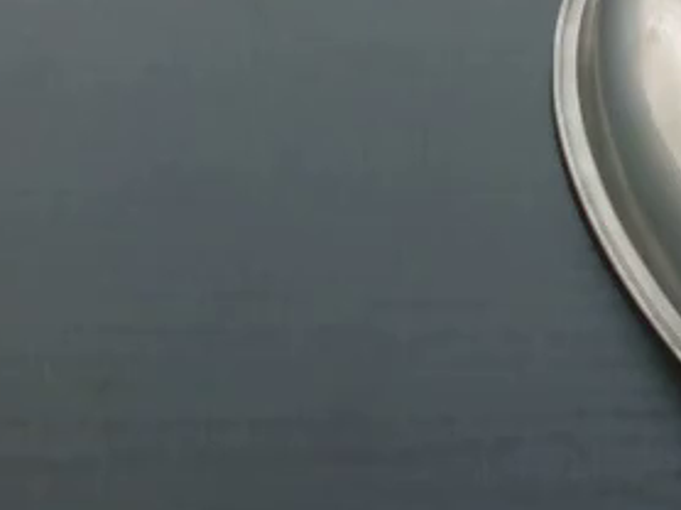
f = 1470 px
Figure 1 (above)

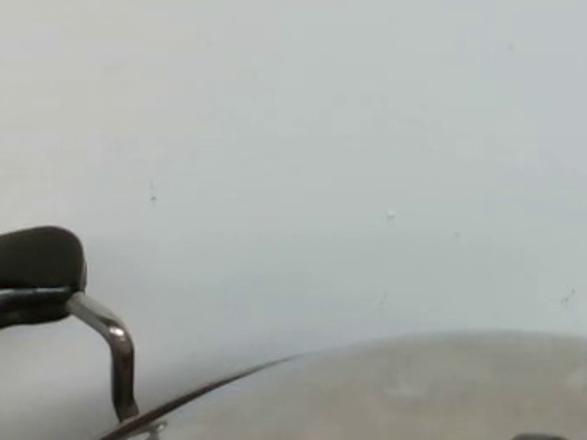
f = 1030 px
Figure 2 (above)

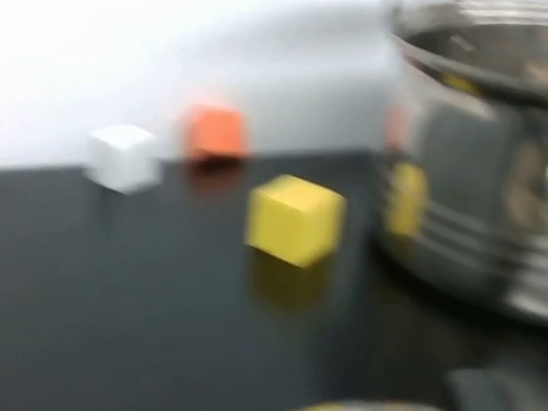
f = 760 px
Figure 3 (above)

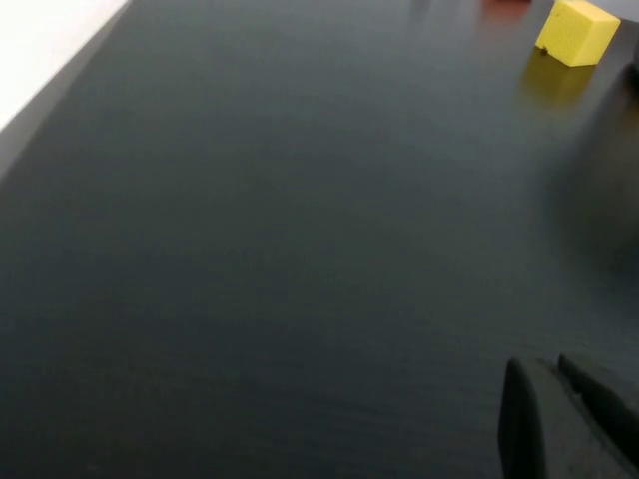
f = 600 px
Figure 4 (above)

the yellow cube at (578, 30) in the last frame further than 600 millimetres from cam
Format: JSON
{"result": false}

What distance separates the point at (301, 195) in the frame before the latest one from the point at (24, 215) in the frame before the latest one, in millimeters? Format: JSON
{"result_mm": 175}

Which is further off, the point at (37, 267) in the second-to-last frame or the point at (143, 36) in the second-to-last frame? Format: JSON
{"result": "point at (143, 36) in the second-to-last frame"}

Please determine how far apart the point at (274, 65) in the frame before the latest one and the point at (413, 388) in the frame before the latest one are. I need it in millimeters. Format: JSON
{"result_mm": 314}

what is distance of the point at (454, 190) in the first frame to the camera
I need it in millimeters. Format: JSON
{"result_mm": 214}

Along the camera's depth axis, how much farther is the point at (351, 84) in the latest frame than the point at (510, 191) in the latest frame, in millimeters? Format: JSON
{"result_mm": 50}

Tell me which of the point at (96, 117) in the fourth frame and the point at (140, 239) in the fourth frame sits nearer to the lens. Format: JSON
{"result": "point at (140, 239) in the fourth frame"}

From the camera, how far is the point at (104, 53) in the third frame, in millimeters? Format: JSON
{"result_mm": 543}

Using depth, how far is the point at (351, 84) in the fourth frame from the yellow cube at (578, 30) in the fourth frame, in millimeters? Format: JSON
{"result_mm": 203}

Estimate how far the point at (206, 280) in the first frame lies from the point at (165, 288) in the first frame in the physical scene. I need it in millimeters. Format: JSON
{"result_mm": 5}

